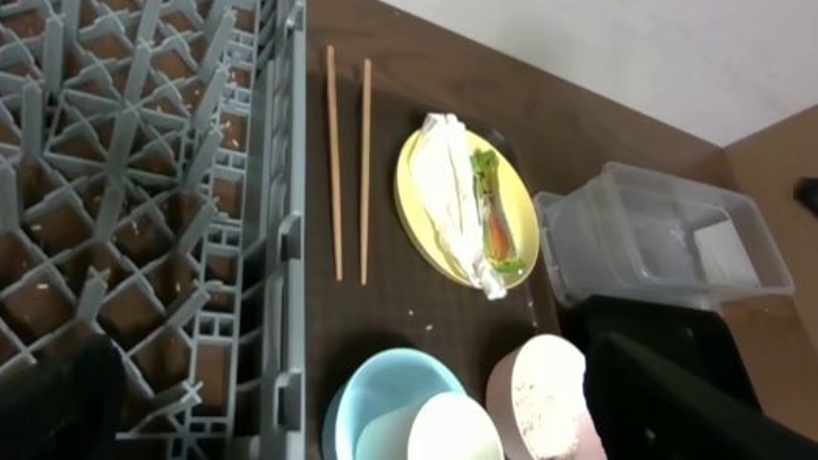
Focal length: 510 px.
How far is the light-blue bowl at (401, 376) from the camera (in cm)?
37.2
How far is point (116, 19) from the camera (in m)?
0.41
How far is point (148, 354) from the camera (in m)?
0.32
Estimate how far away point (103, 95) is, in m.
0.39
